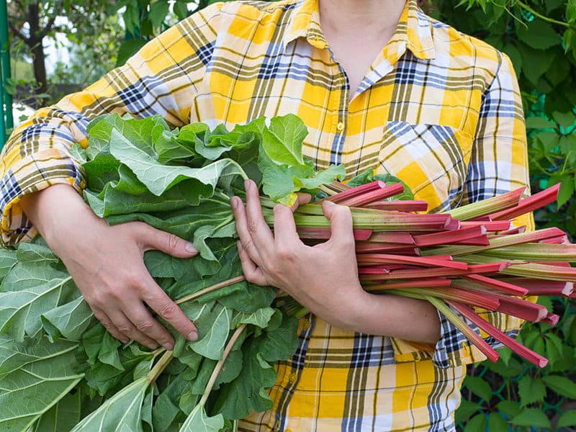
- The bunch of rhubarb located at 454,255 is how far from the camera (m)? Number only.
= 1.091
